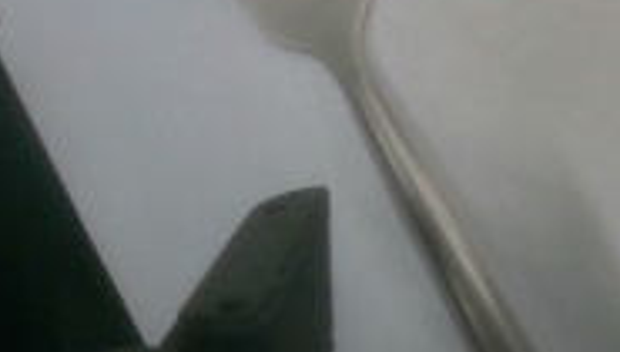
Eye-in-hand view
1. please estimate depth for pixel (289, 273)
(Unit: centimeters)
Approx. 8.1 cm
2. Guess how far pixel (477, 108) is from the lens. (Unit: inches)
Approx. 5.0 in
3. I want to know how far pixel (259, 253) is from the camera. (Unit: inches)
Approx. 3.4 in
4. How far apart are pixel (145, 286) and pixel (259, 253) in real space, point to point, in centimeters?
Approx. 6.2 cm
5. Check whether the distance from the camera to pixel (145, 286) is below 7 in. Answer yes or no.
Yes
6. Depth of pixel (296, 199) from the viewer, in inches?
Approx. 3.9 in
